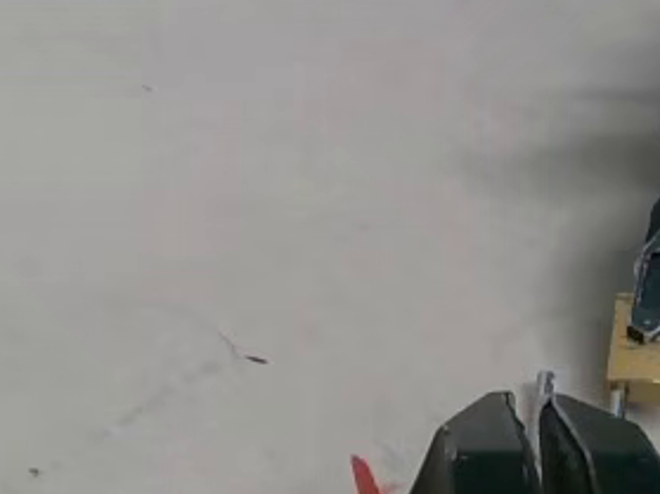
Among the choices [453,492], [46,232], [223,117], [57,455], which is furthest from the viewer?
[223,117]

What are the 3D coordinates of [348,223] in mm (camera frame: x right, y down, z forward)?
(4, -5, 210)

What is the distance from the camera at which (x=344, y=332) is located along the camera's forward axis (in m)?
0.187

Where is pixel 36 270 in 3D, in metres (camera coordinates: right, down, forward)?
(-0.051, 0.005, 0.171)

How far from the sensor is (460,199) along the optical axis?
0.758 feet

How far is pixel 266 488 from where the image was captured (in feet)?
0.512

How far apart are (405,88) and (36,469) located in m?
0.150

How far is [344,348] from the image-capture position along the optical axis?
18.4 cm

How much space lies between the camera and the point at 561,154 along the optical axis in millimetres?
262

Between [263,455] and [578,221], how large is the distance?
121 mm

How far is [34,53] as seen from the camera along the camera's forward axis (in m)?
0.211

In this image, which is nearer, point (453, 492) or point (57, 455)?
point (453, 492)

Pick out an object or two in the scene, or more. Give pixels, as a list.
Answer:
- key (542,393)

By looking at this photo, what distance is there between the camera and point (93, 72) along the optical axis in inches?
8.41

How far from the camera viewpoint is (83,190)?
0.620 ft

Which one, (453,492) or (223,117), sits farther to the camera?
(223,117)

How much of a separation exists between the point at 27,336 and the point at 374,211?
0.278ft

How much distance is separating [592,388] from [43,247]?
0.116 metres
